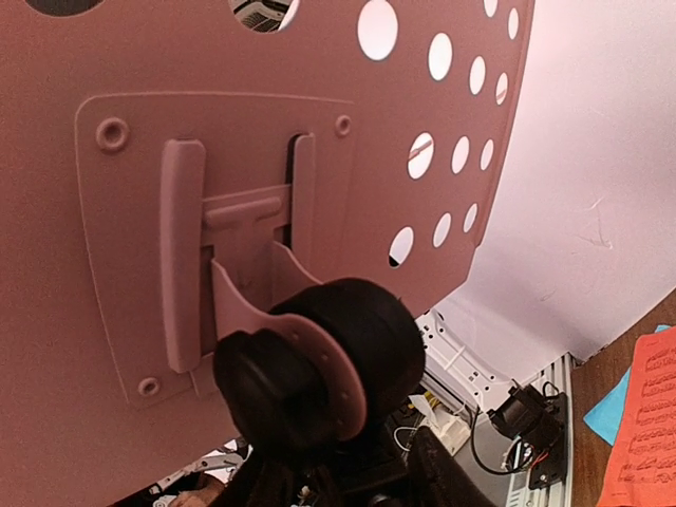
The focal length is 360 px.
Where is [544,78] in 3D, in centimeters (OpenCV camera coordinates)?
(34.0, -29.1, 49.2)

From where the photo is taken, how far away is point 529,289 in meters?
0.648

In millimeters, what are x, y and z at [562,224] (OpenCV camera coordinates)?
(402, -49, 572)

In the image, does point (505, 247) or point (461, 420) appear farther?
point (461, 420)

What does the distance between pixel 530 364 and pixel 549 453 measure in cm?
27.2

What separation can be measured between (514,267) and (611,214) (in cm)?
21.9

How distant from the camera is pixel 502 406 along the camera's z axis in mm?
480

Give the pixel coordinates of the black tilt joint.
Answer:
(372, 336)

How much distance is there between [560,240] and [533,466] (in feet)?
1.329

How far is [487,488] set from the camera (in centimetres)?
52.4

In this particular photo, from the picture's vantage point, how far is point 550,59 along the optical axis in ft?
1.555

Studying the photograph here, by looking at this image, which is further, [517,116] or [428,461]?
[517,116]

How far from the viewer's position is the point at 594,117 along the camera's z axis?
474mm

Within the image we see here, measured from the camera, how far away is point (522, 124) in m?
0.541

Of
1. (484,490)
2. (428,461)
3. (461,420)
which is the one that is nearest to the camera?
(428,461)

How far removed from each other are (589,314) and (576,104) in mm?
400

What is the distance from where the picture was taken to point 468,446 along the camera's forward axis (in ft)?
2.307

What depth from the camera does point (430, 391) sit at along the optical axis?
2.665 ft
